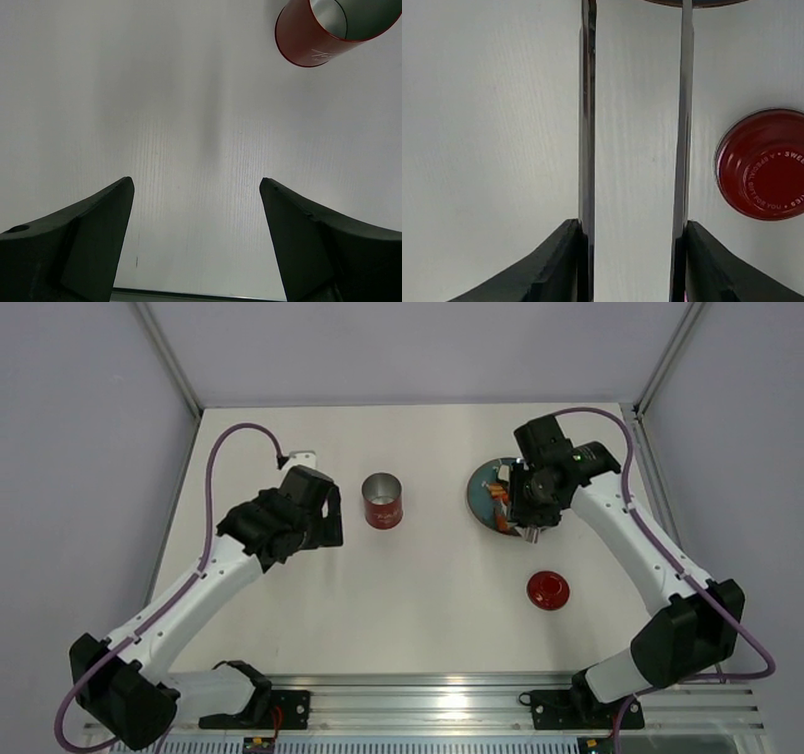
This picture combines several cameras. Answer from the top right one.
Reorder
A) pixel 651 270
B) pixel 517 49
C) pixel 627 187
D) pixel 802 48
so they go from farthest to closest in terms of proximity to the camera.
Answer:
pixel 651 270
pixel 627 187
pixel 517 49
pixel 802 48

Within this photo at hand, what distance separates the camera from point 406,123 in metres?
0.35

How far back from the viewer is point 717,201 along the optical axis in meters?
0.33

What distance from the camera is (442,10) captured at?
0.31 metres

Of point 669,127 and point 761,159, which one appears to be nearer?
point 761,159

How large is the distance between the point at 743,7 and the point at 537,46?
14.1 centimetres

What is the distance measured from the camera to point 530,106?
32.4 cm

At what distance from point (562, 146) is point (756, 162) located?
0.472ft

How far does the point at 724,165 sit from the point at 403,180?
26.3 cm

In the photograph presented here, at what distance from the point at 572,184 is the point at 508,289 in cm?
25.6

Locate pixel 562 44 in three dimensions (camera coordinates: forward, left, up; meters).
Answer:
(0.303, 0.027, 0.074)

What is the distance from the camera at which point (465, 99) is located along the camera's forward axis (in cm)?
33.0

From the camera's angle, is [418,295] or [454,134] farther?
[418,295]

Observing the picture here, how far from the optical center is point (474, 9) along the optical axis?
30.4 cm

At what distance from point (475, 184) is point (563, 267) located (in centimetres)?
26.4

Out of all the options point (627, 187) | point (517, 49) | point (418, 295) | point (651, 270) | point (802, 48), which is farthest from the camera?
point (418, 295)

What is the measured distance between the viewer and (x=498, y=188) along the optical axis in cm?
35.6

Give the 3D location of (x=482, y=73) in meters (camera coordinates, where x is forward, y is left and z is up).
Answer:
(0.321, 0.087, 0.056)

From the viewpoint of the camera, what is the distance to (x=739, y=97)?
0.969ft

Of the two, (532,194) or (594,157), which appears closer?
(594,157)

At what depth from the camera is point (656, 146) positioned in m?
0.32

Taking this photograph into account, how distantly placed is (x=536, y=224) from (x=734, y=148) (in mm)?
175

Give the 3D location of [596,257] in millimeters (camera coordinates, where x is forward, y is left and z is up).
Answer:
(366, 5, -92)
